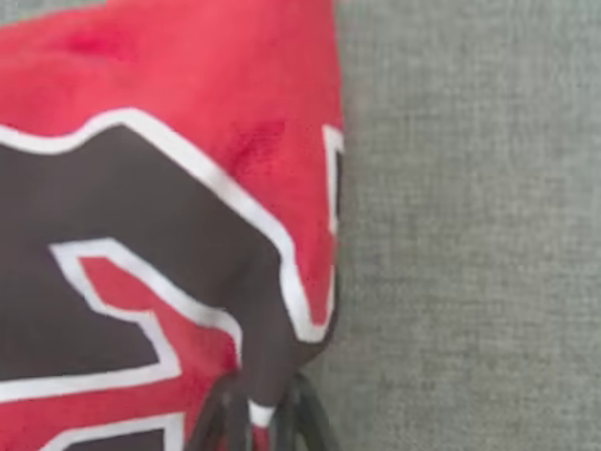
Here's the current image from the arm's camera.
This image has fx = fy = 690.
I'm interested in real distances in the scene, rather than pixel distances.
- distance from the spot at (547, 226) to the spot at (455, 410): 31 millimetres
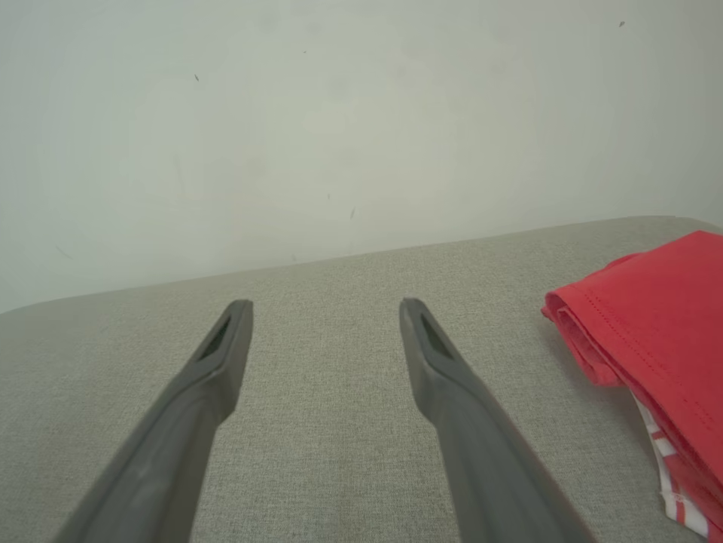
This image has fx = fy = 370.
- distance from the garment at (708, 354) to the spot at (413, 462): 167 millimetres
